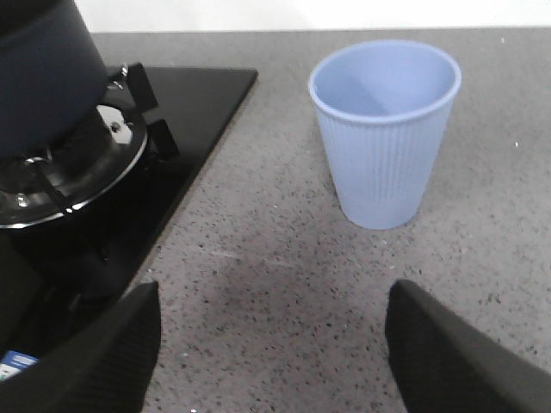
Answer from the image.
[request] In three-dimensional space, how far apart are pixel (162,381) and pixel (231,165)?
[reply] 0.188 m
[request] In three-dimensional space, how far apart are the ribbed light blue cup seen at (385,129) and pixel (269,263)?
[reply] 0.127 m
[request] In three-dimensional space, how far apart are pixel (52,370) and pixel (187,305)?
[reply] 0.212 m
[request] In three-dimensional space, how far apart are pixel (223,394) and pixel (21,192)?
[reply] 0.248 m
